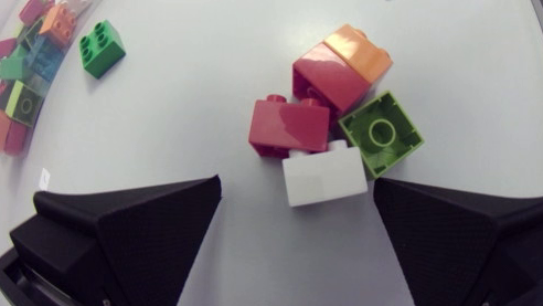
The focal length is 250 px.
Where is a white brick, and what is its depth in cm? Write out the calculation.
Pixel: (323, 172)
Edges: (284, 181), (363, 164)
Size in pixels = √((363 - 284)² + (181 - 164)²) = 81 px
Actual size ≈ 3.2 cm
Depth = focal length × actual size / size in pixels = 250 × 3.2 / 81 = 9.9 cm
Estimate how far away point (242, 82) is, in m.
0.143
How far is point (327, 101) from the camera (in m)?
0.108
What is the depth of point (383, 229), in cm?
11.6
